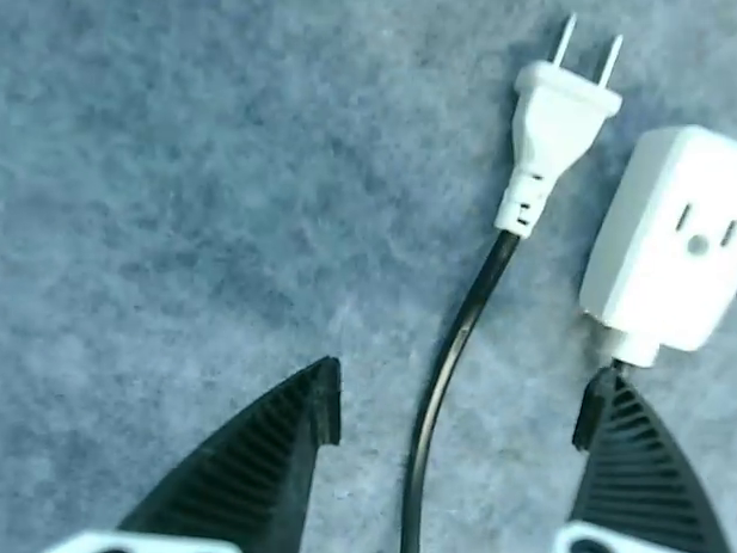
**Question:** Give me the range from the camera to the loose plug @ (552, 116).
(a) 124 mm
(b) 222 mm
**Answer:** (a) 124 mm

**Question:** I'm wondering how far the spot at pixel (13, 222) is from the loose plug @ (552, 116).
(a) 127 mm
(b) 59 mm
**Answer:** (a) 127 mm

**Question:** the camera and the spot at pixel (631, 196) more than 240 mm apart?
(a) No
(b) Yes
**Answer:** (a) No

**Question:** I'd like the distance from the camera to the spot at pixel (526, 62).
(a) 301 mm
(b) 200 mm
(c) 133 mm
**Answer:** (c) 133 mm

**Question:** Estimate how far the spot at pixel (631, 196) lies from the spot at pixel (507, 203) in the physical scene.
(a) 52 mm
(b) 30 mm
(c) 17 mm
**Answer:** (b) 30 mm

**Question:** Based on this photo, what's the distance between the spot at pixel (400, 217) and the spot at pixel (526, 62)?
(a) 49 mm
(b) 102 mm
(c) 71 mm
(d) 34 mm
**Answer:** (a) 49 mm

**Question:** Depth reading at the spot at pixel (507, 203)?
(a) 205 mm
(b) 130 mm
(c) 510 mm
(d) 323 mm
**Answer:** (b) 130 mm

